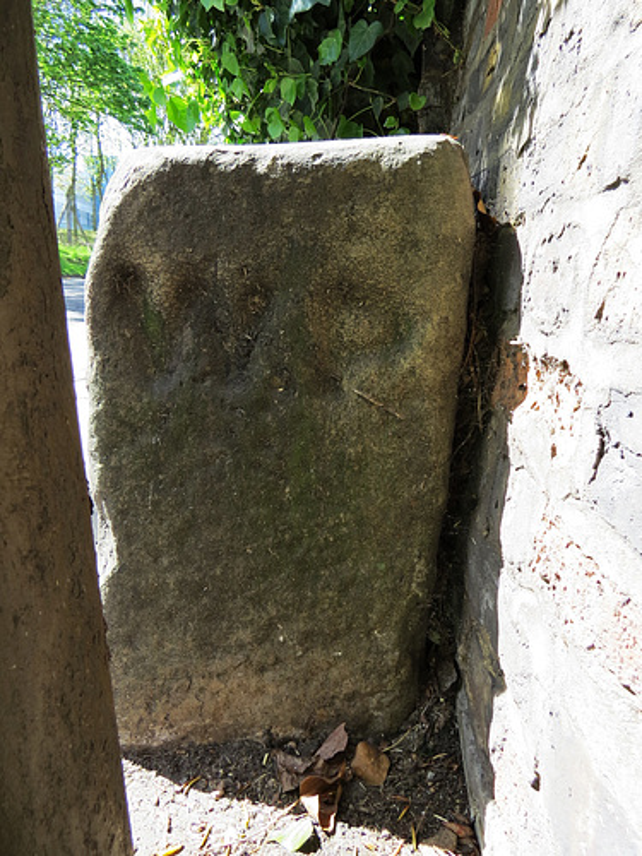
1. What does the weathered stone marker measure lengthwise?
About 60.1 cm
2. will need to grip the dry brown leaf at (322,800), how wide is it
About 3.7 cm
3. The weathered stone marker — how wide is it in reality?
About 36.4 cm
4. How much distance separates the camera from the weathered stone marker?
About 86.8 cm
